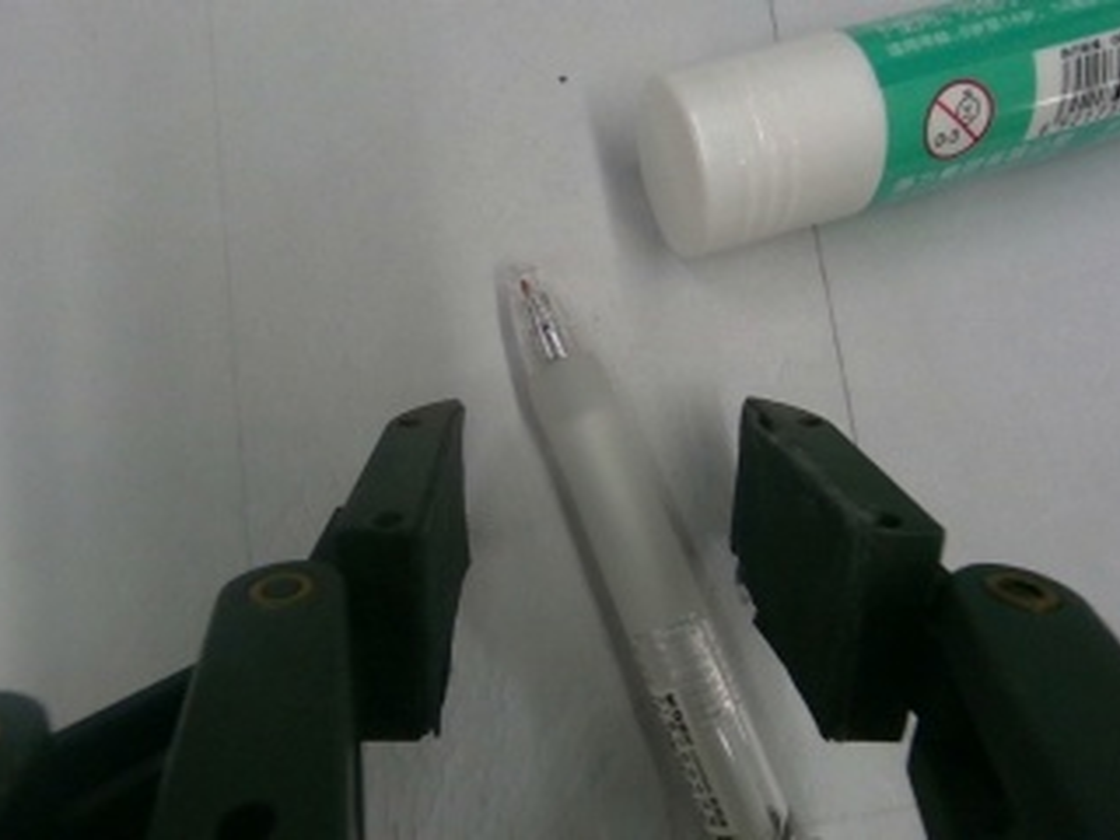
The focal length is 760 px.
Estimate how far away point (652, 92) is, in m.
0.103
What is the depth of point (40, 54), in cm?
12.0
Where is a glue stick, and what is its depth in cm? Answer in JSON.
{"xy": [810, 131], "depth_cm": 9.7}
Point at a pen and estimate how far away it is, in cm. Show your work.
Location: (600, 463)
Endpoints: (600, 574), (681, 540)
Size in pixels = sqrt((681 - 600)^2 + (574 - 540)^2) = 88 px
Real size: about 1.2 cm
Distance from the camera = focal length * real size / size in pixels = 760 * 1.2 / 88 = 10.4 cm
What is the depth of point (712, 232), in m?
0.103
